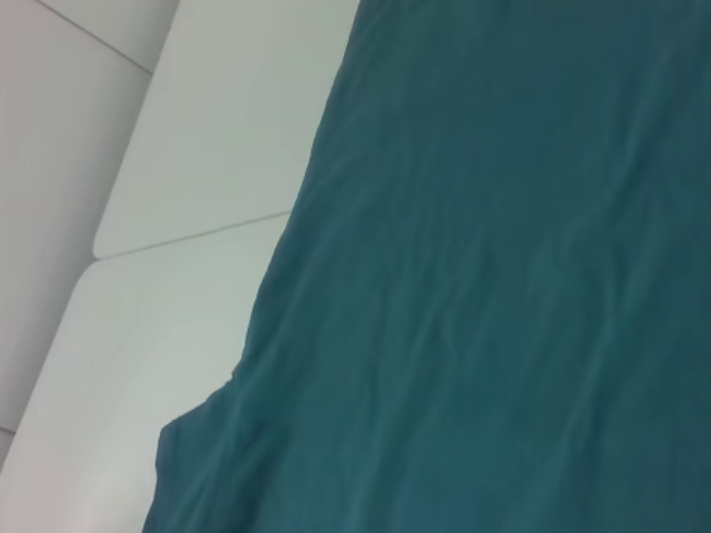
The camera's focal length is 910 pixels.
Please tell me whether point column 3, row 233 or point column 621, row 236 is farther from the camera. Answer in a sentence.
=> Seen from the camera, of point column 3, row 233 and point column 621, row 236 the further one is point column 3, row 233.
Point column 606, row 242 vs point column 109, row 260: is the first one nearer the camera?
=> Yes.
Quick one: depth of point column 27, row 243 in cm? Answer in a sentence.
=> Point column 27, row 243 appears at a camera distance of 85.6 cm.
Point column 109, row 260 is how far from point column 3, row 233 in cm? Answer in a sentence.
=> A string stretched from point column 3, row 233 to point column 109, row 260 would measure 11.1 cm.
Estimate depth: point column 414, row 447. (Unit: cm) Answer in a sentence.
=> The distance from the camera to point column 414, row 447 is 43.3 cm.
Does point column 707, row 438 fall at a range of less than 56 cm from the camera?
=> Yes.
